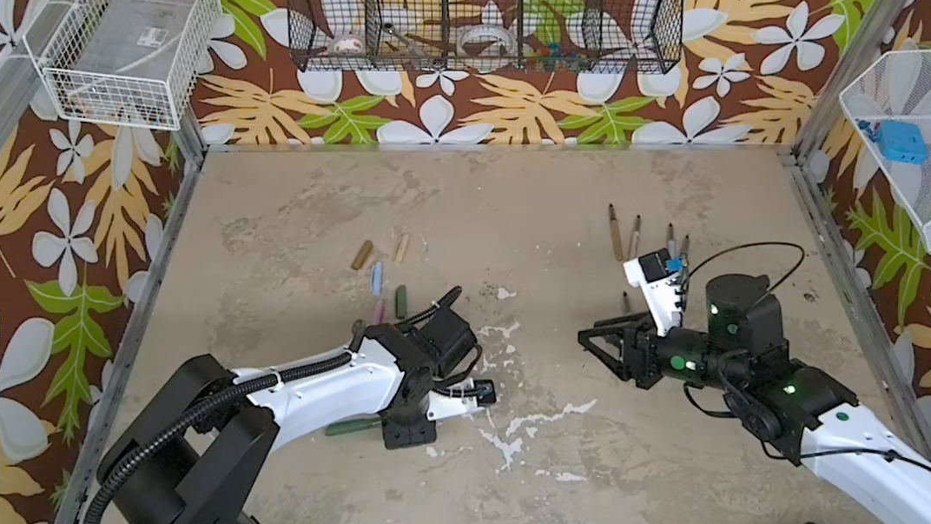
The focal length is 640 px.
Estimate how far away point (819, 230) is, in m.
1.14
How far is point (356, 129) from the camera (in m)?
1.24
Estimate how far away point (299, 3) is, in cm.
98.4
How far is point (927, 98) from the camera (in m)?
0.94
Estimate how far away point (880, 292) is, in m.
1.06
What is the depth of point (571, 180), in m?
1.19
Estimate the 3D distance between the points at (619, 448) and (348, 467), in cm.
37.0
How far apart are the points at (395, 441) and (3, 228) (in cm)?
52.6
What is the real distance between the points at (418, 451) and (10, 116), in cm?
64.3
